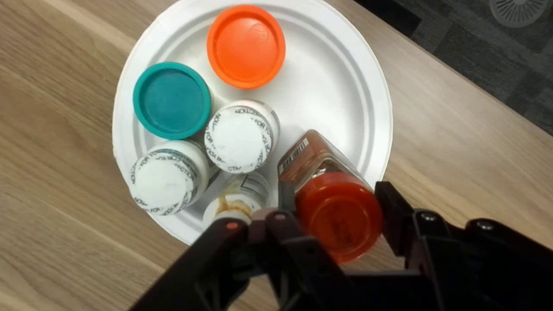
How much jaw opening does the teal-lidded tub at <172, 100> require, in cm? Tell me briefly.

For the teal-lidded tub at <172, 100>, the width is 5.1 cm.

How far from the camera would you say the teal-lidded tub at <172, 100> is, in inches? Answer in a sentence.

The range from the camera to the teal-lidded tub at <172, 100> is 8.3 in.

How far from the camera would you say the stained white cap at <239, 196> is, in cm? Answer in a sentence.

In camera coordinates, the stained white cap at <239, 196> has a depth of 20.2 cm.

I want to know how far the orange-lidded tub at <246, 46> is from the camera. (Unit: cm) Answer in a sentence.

The camera is separated from the orange-lidded tub at <246, 46> by 20.0 cm.

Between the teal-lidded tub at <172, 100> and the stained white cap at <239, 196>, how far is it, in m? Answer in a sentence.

The direct distance between the stained white cap at <239, 196> and the teal-lidded tub at <172, 100> works out to 0.078 m.

